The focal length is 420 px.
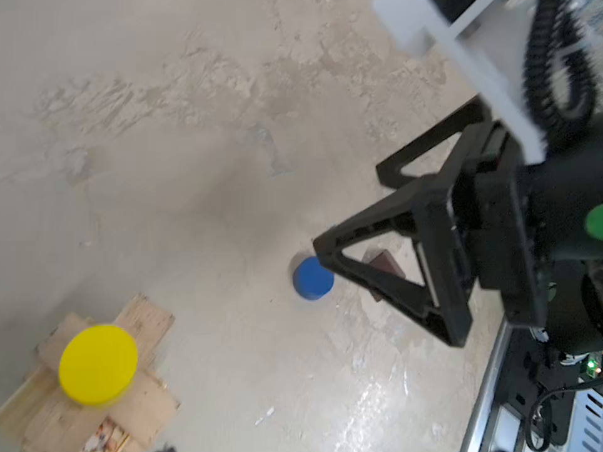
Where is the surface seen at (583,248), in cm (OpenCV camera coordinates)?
(11.0, 0.8, 15.7)

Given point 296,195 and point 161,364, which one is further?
point 296,195

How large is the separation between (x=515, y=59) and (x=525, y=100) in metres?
0.016

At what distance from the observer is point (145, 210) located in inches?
13.01

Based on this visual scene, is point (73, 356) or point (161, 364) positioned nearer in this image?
point (73, 356)

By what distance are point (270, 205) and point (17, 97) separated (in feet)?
0.675

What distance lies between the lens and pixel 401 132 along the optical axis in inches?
17.55

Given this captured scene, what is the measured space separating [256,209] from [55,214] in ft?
0.467

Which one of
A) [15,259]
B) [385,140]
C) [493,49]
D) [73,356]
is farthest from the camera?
[385,140]

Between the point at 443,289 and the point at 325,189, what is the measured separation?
0.752 feet

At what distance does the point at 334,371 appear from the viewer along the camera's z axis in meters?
0.330

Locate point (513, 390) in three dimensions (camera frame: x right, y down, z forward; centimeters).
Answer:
(18.6, 13.2, 36.4)

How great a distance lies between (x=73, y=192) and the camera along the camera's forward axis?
1.046 ft

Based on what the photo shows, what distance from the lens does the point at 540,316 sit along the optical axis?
0.532ft

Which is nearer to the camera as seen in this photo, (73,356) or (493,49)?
(493,49)

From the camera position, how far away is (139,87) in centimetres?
36.6

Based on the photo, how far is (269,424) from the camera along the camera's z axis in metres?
0.303

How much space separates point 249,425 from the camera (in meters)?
0.299

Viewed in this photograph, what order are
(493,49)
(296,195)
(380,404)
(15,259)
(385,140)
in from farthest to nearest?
(385,140) → (296,195) → (380,404) → (15,259) → (493,49)

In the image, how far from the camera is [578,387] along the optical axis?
34.2 centimetres

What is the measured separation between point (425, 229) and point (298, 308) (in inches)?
7.69

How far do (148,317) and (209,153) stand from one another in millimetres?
165

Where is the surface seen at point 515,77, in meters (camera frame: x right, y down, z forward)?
(0.081, -0.053, 0.149)
